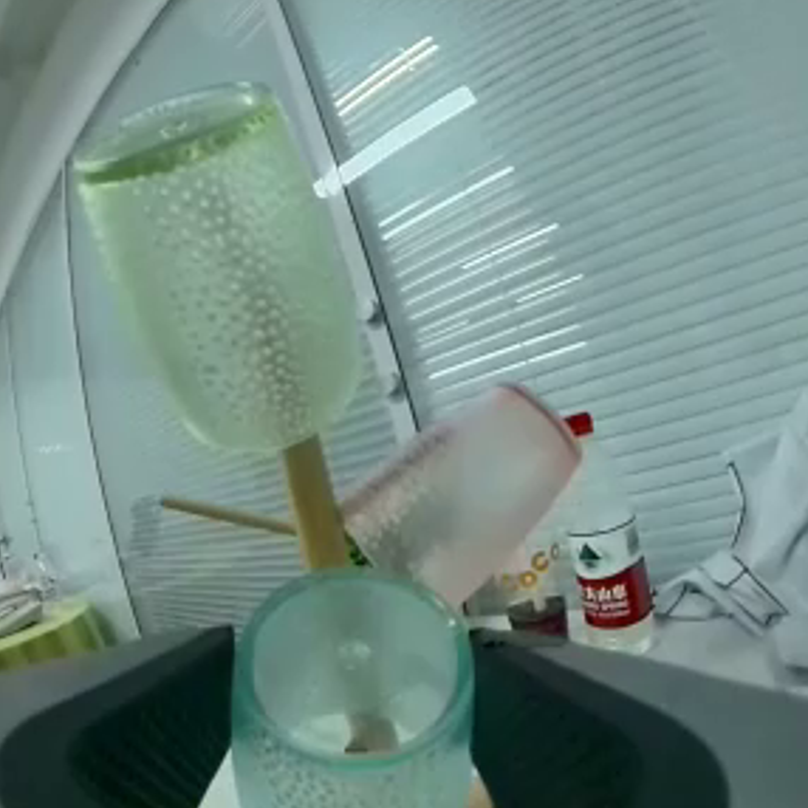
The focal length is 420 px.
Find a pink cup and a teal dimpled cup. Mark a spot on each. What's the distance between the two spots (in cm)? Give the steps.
Pink cup: at (461, 495), depth ≈ 17.6 cm
Teal dimpled cup: at (354, 741), depth ≈ 8.0 cm
Offset across the image ≈ 6.0 cm
Depth offset = 17.6 - 8.0 = 9.6 cm
Distance = √(offset across the image² + depth offset²) = √(6.0² + 9.6²) = 11.3 cm
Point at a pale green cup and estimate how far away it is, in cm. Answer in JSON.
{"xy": [221, 261], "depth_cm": 9.6}
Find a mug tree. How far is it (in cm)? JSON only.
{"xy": [312, 501], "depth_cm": 18.6}
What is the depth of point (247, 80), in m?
0.714
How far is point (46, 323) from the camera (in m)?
1.470
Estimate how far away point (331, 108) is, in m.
0.610
